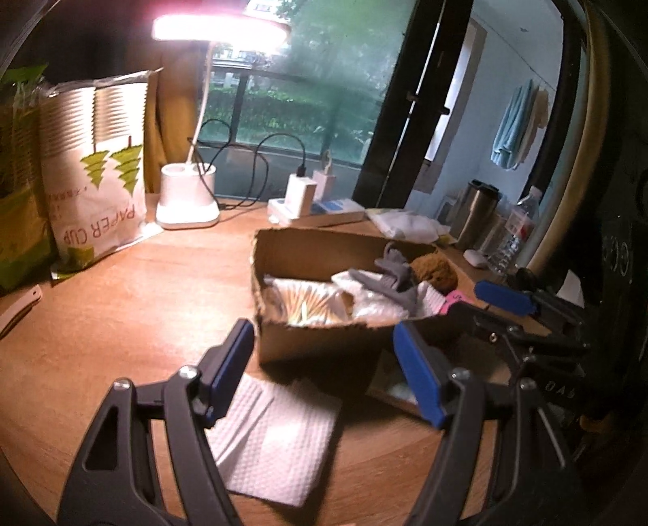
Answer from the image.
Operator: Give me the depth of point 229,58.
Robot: 34.8 cm
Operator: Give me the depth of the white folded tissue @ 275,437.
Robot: 14.2 cm
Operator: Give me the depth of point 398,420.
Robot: 18.3 cm
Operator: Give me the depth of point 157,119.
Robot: 28.9 cm
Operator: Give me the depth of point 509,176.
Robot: 171.3 cm
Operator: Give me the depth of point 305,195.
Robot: 37.5 cm
